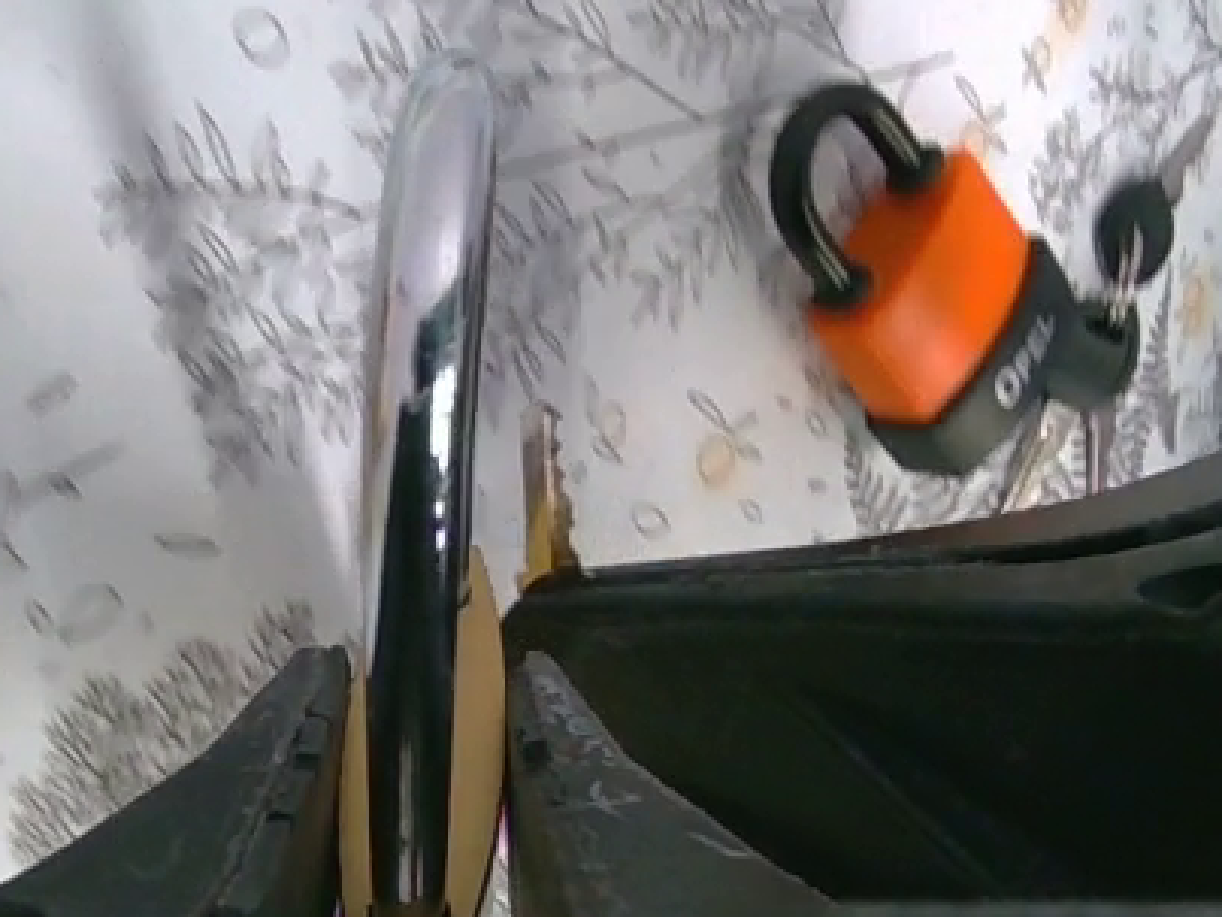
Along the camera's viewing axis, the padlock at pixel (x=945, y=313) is 9in out.
